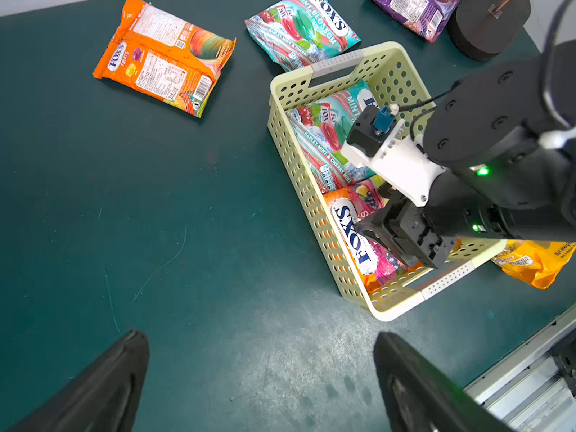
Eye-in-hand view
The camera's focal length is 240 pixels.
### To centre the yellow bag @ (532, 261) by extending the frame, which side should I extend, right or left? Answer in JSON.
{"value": "right"}

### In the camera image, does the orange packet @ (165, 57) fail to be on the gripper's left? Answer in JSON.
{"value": "no"}

